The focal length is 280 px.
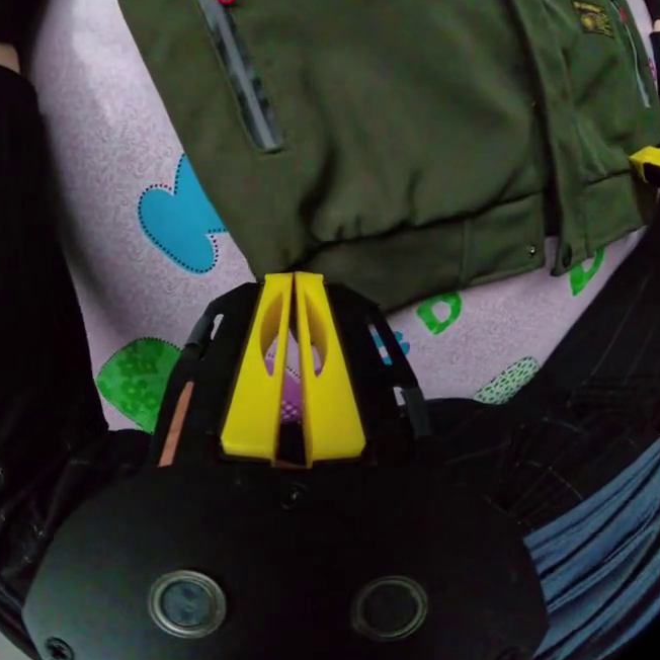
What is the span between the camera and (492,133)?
132mm

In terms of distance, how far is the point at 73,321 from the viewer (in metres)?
0.112

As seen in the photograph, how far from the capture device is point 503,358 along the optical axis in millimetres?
271

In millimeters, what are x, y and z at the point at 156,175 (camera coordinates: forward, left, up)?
(132, 103, 91)

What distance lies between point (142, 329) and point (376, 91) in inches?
8.87

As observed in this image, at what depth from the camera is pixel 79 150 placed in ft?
0.358

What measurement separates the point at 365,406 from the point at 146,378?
21.6 centimetres

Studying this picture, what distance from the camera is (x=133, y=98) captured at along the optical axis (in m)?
0.102

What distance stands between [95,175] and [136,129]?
0.140 feet

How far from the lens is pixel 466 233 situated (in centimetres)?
16.6

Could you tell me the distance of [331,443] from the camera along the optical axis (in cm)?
6.9

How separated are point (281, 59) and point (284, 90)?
0.018 m

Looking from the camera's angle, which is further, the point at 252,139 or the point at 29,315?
the point at 252,139

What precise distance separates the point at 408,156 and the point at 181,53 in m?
0.134

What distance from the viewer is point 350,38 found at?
9.7 cm

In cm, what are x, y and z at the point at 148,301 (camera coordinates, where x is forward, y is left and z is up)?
(17.6, 12.9, 1.7)

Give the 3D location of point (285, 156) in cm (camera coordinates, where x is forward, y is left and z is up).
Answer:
(12.0, 2.0, 8.4)

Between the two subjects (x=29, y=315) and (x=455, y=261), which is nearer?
(x=29, y=315)

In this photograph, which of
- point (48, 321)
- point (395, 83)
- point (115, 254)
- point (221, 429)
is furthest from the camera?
point (115, 254)

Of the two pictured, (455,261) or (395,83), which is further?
(455,261)

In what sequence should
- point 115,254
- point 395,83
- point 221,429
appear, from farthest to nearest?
1. point 115,254
2. point 395,83
3. point 221,429

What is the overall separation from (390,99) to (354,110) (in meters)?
0.022

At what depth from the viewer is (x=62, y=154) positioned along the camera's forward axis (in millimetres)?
106
